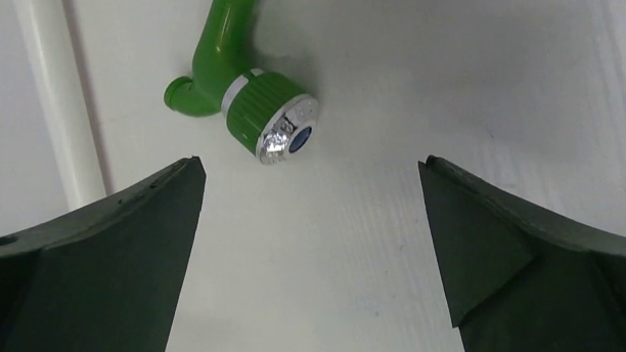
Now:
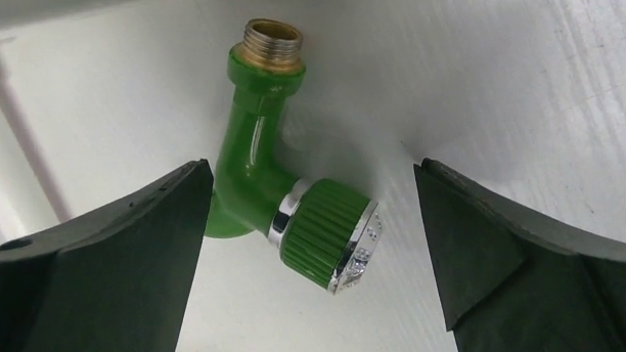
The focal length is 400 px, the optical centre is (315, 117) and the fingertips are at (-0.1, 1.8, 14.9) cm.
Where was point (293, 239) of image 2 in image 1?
[235, 107]
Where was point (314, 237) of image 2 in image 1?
[251, 107]
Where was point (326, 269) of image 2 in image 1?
[255, 132]
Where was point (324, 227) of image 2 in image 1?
[261, 100]
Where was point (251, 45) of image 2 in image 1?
out of view
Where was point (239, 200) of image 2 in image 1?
[209, 78]
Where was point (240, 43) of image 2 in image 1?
out of view
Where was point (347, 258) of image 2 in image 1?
[270, 124]
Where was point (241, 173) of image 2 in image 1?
[212, 51]
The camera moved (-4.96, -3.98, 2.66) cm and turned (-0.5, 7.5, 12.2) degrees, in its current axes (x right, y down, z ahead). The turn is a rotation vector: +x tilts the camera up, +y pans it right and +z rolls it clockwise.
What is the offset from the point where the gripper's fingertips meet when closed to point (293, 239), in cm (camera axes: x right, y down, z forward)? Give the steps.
Same point in image 1: (235, 107)
Lens distortion: small
Corrected for the turn = (235, 107) rotated by (0.5, -7.5, -12.2) degrees = (178, 127)
Disparity in x = 178 - 293 = -115 px
Pixels from centre = 178 - 315 = -137 px
Depth = (focal length * move right - pixels from centre * move ahead) / disparity = (400 * (-4.96) - (-137) * 2.66) / (-115) = (-1984 - (-364.42)) / (-115) = -1619.58 / (-115) = 14.1 cm
Right of the camera = (x - centre x) * depth / focal length = (293 - 315) * 14.1 / 400 = -0.8 cm
Down from the camera = (y - centre y) * depth / focal length = (239 - 117) * 14.1 / 400 = 4.3 cm
Offset = (right, down, depth) - fingertips = (-0.8, 4.3, 14.1) - (-0.1, 1.8, 14.9) = (-0.7, 2.5, -0.8) cm
Would the fingertips close on that exact spot? maybe
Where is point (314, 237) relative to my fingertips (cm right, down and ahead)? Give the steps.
Same point in image 1: (251, 107)
Lens distortion: small
Corrected for the turn = (251, 107) rotated by (0.5, -7.5, -12.2) degrees = (195, 123)
Disparity in x = 195 - 314 = -119 px
Pixels from centre = 195 - 315 = -120 px
Depth = (focal length * move right - pixels from centre * move ahead) / disparity = (400 * (-4.96) - (-120) * 2.66) / (-119) = (-1984 - (-319.2)) / (-119) = -1664.8 / (-119) = 14.0 cm
Right of the camera = (x - centre x) * depth / focal length = (314 - 315) * 14.0 / 400 = 0.0 cm
Down from the camera = (y - centre y) * depth / focal length = (237 - 117) * 14.0 / 400 = 4.2 cm
Offset = (right, down, depth) - fingertips = (0.0, 4.2, 14.0) - (-0.1, 1.8, 14.9) = (0.1, 2.4, -0.9) cm
Would the fingertips close on that exact spot? maybe
